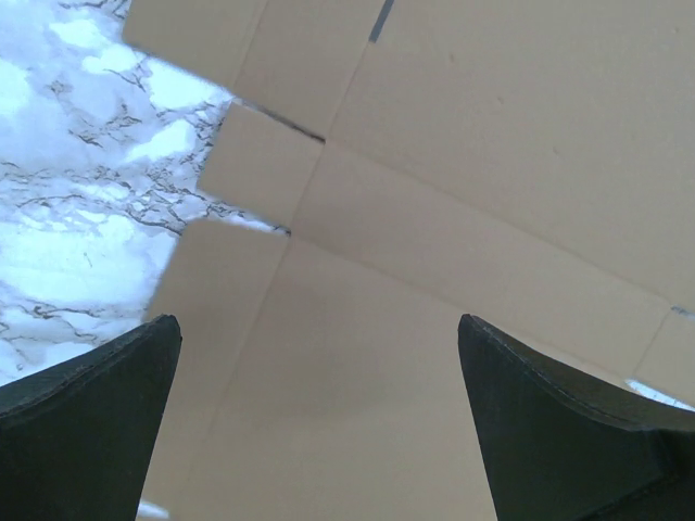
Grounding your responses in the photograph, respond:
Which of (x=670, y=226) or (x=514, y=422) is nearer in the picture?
(x=514, y=422)

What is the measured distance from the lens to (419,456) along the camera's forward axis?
0.309m

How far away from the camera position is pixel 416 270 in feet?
0.988

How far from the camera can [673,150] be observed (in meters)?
0.312

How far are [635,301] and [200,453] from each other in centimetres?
30.4

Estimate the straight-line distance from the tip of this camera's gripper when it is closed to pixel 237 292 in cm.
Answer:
14.0

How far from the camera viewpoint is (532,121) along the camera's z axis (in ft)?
0.970

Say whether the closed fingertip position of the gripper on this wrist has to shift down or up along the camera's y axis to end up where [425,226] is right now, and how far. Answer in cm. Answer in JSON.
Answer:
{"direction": "up", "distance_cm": 4.2}

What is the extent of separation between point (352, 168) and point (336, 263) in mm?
59

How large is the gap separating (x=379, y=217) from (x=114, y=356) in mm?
208

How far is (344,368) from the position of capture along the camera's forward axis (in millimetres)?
297

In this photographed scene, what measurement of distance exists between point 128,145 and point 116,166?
13 millimetres

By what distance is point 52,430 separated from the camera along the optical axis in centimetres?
8.1

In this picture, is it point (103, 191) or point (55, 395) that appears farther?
point (103, 191)

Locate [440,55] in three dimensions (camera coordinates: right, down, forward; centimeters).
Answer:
(5.6, -12.4, 28.5)

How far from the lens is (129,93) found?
0.254m

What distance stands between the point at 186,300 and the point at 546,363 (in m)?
0.216

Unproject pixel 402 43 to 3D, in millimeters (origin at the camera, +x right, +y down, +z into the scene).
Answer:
(33, -129, 282)

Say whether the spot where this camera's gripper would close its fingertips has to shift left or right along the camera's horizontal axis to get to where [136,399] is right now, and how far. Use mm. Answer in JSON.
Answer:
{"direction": "left", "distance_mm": 43}

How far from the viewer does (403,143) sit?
29.0cm

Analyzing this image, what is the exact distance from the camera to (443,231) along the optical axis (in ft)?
0.987

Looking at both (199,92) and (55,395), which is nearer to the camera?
(55,395)

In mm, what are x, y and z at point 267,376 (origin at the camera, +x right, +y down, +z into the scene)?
(-49, 70, 284)

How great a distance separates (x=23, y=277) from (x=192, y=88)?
0.136 metres

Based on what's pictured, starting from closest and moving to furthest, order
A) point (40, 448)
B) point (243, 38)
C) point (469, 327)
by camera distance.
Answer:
point (40, 448) < point (469, 327) < point (243, 38)

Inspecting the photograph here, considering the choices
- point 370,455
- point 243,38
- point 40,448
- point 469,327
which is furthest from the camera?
point 370,455

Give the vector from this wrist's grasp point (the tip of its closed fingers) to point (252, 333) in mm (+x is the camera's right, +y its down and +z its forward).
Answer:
(-47, 23, 132)
